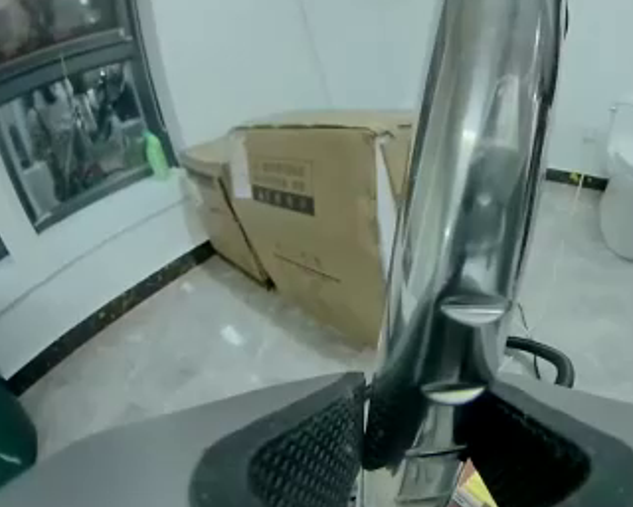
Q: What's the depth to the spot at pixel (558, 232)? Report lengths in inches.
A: 42.6 in
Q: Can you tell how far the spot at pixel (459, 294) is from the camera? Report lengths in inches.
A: 2.9 in
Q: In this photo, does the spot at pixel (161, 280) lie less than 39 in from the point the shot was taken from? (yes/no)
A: no
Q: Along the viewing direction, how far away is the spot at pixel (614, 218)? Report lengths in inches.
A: 33.2 in
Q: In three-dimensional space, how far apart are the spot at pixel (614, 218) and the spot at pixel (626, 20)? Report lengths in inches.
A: 44.9 in
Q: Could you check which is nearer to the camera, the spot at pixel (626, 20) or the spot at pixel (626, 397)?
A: the spot at pixel (626, 397)
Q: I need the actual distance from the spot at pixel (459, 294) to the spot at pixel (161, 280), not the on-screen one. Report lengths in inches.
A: 62.2 in
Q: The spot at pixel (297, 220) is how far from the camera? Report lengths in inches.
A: 28.4 in
